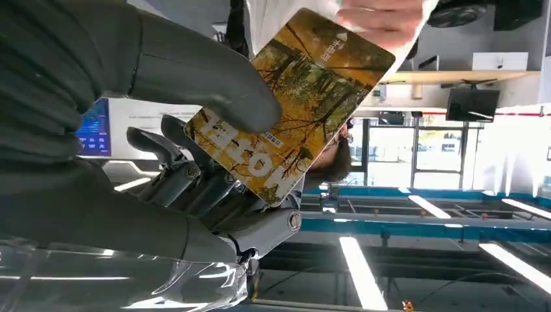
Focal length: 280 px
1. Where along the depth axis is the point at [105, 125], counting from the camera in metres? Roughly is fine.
7.9 metres.
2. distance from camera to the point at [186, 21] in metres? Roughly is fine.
3.2 metres.
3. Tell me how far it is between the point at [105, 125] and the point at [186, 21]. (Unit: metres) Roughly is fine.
6.0 metres.
